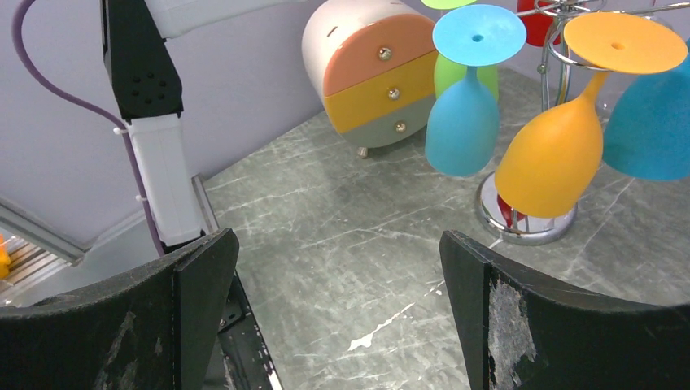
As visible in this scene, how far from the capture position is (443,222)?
1.893 ft

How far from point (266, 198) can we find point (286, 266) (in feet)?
0.555

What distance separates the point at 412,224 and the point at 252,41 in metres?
0.470

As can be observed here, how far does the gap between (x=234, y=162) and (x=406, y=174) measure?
421 mm

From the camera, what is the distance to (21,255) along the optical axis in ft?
2.576

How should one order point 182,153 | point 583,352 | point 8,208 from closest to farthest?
point 583,352 → point 182,153 → point 8,208

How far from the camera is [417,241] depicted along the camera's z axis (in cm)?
56.7

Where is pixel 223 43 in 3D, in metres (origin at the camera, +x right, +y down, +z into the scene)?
(-0.243, -0.285, 0.666)

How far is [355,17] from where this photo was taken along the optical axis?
0.546 metres

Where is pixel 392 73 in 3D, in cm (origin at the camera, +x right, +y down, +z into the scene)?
(6.7, -19.6, 57.5)

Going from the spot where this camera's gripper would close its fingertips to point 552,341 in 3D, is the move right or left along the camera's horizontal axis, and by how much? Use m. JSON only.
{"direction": "right", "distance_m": 0.044}

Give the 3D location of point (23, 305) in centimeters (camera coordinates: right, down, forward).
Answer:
(-65.1, 22.2, 69.3)

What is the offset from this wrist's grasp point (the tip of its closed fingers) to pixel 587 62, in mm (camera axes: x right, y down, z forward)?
(167, -108, 88)

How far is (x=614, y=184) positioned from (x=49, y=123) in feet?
3.075

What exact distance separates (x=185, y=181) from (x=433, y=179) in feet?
1.329

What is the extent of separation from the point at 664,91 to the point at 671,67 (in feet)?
0.298

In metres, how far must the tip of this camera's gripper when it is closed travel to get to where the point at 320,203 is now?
0.520

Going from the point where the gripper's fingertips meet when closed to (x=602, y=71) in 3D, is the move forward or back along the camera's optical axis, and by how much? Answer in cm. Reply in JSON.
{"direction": "forward", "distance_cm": 8.6}

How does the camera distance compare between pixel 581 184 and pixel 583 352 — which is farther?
pixel 581 184

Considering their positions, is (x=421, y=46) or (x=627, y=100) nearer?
(x=627, y=100)

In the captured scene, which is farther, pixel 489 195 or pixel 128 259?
pixel 128 259

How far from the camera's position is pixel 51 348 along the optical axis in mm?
57

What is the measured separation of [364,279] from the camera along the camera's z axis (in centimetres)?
55.0

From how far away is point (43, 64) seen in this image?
551 millimetres

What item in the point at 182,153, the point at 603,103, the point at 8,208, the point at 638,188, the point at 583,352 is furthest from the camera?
the point at 8,208

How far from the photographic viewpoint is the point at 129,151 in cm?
41.2

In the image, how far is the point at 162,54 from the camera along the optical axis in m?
0.345
